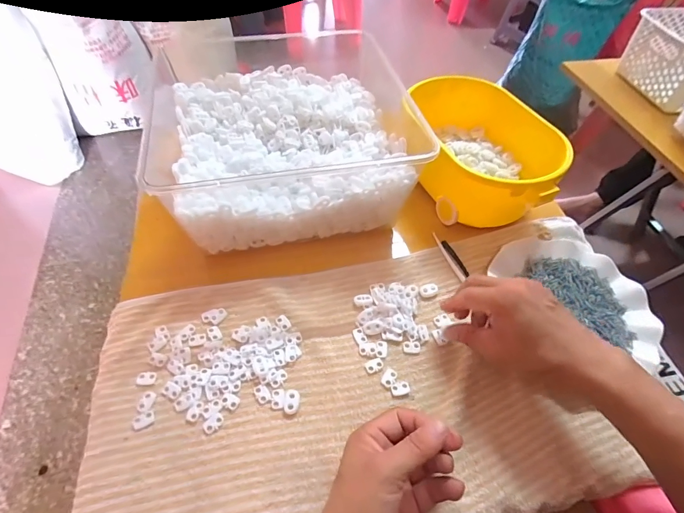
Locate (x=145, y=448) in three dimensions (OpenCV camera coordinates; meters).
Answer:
(-0.179, 0.174, 0.332)

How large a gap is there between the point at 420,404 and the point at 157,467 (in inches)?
9.74

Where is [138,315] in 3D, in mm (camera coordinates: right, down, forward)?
(-225, 65, 404)

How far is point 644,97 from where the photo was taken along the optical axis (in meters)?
0.722

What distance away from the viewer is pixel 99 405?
0.352 meters

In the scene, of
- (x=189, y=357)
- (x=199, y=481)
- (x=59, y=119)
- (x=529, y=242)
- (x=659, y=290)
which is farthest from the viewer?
(x=59, y=119)

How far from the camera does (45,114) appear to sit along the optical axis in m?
1.184

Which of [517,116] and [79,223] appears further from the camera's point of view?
[79,223]

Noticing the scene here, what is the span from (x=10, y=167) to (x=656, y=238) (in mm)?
2045

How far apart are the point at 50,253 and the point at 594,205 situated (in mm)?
1654

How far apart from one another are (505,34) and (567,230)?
1841mm

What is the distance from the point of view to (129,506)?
303 millimetres

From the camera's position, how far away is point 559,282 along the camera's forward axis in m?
0.442

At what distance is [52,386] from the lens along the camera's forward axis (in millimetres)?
831

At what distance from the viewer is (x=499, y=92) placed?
0.521 metres

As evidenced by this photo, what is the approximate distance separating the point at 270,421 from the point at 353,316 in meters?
0.139

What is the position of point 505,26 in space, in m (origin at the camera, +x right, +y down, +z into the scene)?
(0.842, -1.183, 1.878)

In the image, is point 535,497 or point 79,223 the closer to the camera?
point 535,497

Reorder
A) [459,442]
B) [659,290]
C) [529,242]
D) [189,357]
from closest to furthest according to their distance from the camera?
[459,442] → [189,357] → [529,242] → [659,290]

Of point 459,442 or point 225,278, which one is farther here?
point 225,278

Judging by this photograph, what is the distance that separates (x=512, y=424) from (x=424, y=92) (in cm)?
46.5

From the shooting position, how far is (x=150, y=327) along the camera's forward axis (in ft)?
1.314

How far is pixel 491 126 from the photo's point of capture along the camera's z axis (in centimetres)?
55.5
